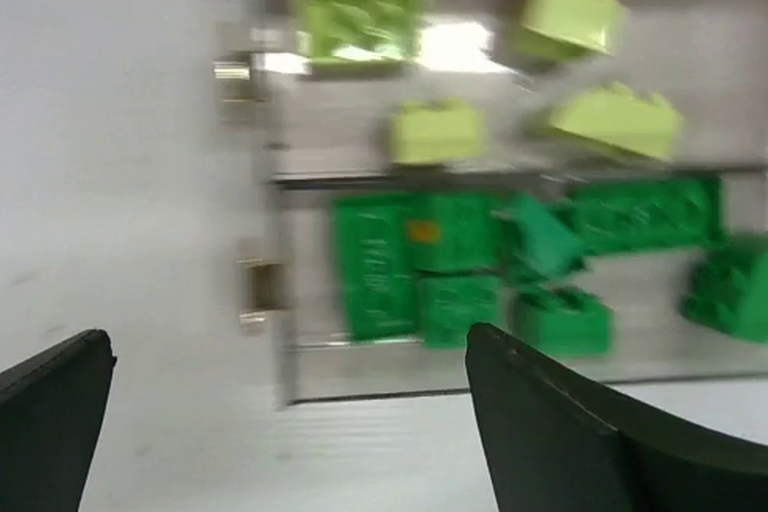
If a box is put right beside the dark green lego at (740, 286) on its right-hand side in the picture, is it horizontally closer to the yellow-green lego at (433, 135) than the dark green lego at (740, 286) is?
No.
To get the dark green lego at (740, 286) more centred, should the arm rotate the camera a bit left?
No.
